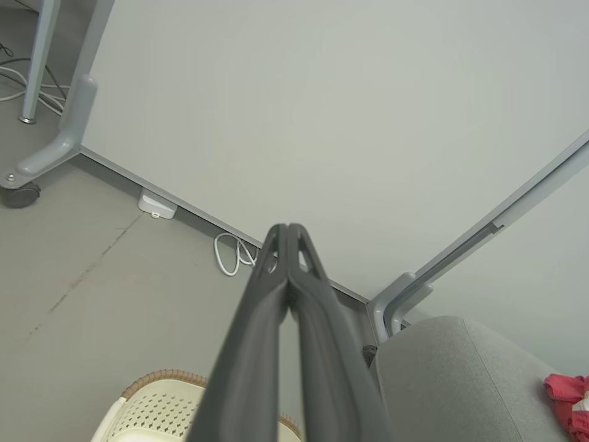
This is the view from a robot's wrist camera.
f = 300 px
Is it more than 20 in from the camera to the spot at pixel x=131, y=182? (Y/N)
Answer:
Y
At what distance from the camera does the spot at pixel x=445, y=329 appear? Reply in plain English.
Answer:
Approximately 24.9 in.
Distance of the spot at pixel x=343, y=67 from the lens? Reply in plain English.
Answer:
23.5 in.
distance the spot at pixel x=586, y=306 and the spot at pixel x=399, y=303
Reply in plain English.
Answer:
The distance is about 24.4 in.
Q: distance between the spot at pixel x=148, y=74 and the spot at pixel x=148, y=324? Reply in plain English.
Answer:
Estimated: 20.1 in.
